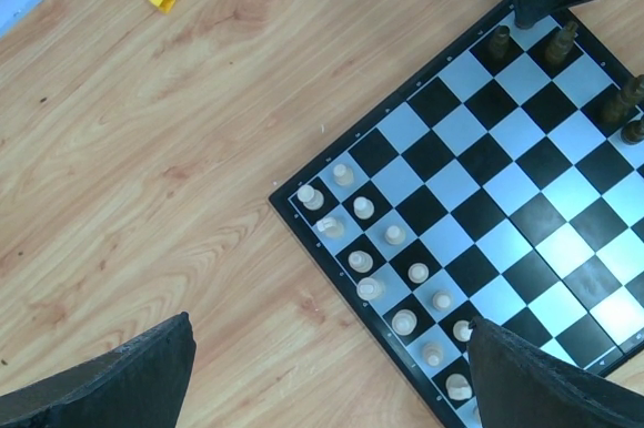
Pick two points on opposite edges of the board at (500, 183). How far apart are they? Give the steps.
Physical size: about 27.8 cm
Edges: (416, 75), (633, 354)
Size in pixels = sqrt((633 - 416)^2 + (354 - 75)^2) = 353 px
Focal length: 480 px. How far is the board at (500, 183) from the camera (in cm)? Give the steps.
Depth = focal length * physical size / size in pixels = 480 * 27.8 / 353 = 37.8 cm
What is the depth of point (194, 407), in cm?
43.8
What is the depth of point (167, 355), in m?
0.123
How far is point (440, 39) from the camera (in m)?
0.411
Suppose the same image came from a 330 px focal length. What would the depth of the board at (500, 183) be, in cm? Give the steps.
Depth = focal length * physical size / size in pixels = 330 * 27.8 / 353 = 26.0 cm
